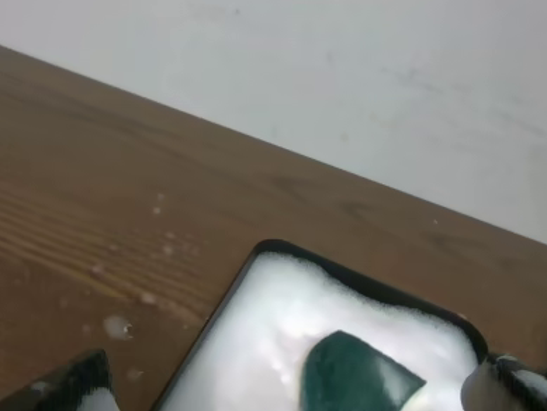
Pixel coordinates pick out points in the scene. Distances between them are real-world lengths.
distance from the point at (335,45) to the point at (495,363) = 52cm
the point at (383,51) vs the point at (495,363) farther = the point at (383,51)
real distance the point at (10,279) to the point at (464,128) = 52cm
